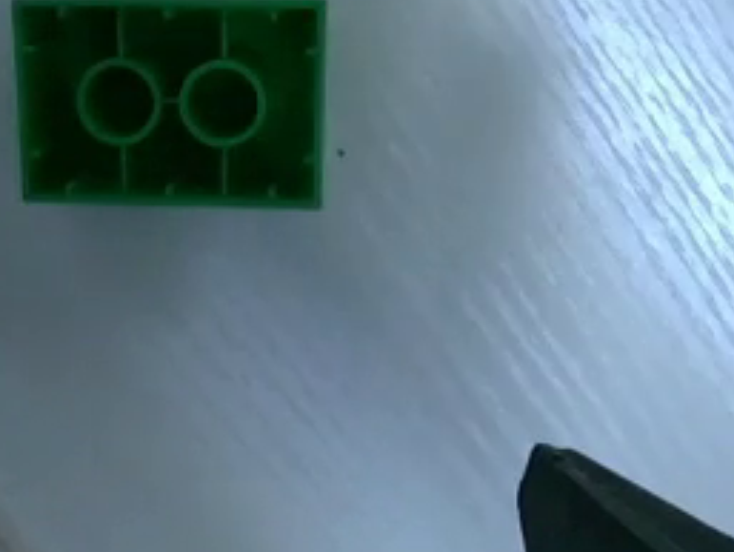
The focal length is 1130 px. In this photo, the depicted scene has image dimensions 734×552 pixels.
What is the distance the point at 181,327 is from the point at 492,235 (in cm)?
5.7

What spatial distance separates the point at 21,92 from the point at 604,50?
0.093m

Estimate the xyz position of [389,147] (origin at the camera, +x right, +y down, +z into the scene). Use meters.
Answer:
(0.003, -0.021, 0.192)

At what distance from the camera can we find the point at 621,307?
20.0 centimetres

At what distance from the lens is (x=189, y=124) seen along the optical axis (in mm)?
169

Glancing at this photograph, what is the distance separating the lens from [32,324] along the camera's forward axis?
0.659 ft

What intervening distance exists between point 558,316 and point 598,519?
0.079 meters

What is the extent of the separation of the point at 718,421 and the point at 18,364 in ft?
0.415

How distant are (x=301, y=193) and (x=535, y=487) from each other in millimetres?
56

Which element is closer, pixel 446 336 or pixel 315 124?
pixel 315 124

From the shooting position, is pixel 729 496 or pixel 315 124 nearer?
pixel 315 124

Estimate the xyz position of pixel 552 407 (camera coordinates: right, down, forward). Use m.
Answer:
(0.032, 0.024, 0.205)

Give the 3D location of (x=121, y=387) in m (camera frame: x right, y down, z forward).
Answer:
(-0.046, 0.021, 0.204)

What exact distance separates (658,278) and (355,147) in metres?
0.056

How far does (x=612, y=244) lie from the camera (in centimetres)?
19.7

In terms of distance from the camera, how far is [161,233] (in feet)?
0.643

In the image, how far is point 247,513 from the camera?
0.694ft

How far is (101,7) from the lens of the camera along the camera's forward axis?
164 mm

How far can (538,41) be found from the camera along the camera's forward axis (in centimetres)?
18.7

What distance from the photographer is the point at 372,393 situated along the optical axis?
205 millimetres

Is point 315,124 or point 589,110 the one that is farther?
point 589,110
